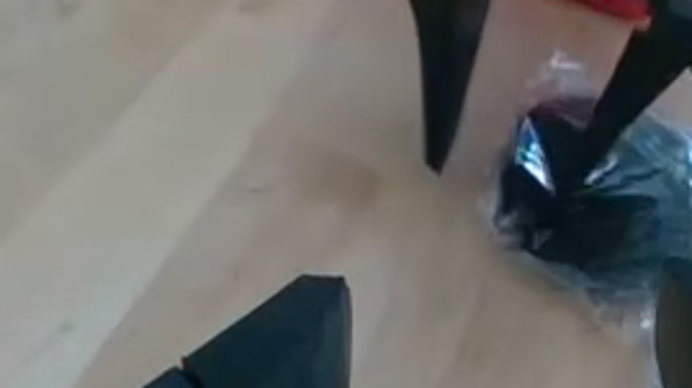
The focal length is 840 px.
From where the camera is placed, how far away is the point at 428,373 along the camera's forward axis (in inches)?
9.85

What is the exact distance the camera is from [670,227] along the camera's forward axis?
292 millimetres

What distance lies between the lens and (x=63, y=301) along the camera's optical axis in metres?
0.255

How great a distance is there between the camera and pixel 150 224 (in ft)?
0.904

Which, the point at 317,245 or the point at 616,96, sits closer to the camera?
the point at 616,96

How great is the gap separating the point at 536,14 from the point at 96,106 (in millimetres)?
192

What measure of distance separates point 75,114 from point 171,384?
0.806 feet

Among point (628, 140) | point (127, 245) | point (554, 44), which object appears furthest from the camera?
point (554, 44)

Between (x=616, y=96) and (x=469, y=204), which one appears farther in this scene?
(x=469, y=204)

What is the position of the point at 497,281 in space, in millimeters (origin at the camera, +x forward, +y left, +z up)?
(274, -50, -29)

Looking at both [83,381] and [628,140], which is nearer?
[83,381]

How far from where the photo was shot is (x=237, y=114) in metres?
0.311

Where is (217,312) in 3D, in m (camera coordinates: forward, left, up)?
(0.257, 0.038, -0.035)

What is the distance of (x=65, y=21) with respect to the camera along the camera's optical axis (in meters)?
0.333

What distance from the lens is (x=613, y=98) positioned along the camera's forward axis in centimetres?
25.2

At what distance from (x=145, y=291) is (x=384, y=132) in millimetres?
105

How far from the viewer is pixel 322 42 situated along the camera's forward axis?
0.341 metres

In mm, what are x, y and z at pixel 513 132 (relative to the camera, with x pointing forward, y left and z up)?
(319, -65, 24)

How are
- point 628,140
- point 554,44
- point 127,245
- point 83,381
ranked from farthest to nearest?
point 554,44 → point 628,140 → point 127,245 → point 83,381

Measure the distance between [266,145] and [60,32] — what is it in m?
0.097

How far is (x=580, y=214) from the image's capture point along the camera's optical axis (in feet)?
0.916

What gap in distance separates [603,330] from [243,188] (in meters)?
0.128

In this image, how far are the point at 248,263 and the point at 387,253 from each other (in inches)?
1.77
